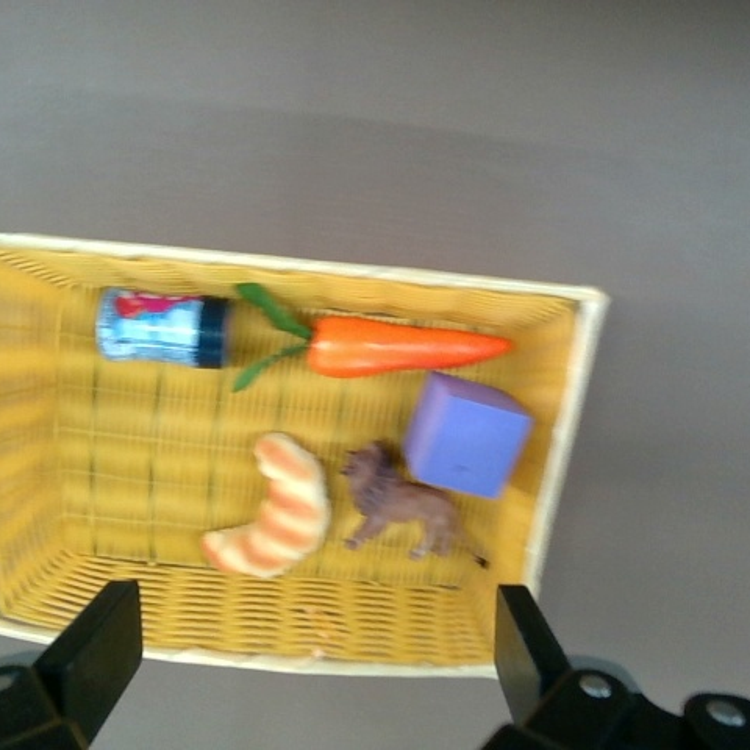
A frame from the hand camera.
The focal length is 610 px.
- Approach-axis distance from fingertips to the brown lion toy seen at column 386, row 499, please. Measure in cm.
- around 26.7 centimetres
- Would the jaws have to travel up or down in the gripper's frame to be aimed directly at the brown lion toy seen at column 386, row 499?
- down
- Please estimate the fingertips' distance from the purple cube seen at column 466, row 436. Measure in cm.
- around 24.5 centimetres
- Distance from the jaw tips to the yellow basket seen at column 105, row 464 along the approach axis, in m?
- around 0.289 metres
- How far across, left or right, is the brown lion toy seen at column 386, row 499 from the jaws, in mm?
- right 29 millimetres
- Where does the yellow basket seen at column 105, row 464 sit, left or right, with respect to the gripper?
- left
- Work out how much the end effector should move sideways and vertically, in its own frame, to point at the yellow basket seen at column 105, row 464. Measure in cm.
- left 18.2 centimetres and down 3.9 centimetres
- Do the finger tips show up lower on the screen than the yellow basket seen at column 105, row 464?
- yes
